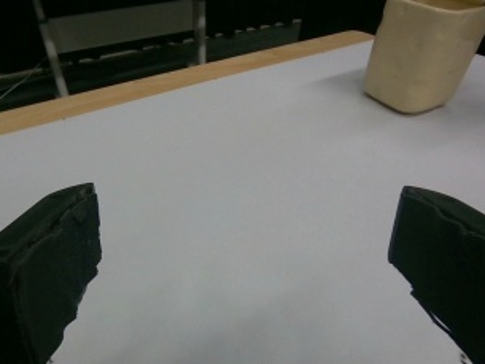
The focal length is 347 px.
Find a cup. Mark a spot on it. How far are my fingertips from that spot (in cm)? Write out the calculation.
Where the fingertips would meet: at (242, 213), depth ≈ 11.4 cm
Cup: at (428, 54), depth ≈ 34.4 cm
Forward = object depth − fingertip depth = 34.4 − 11.4 = 23.0 cm
Right of the fingertips ≈ 20.7 cm
Down from the fingertips ≈ -14.5 cm
Straight-line distance = √(forward² + right² + down²) = √(23.0² + 20.7² + (-14.5)²) = 34.2 cm
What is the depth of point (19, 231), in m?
0.069
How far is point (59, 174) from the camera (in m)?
0.308
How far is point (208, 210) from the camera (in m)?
0.276
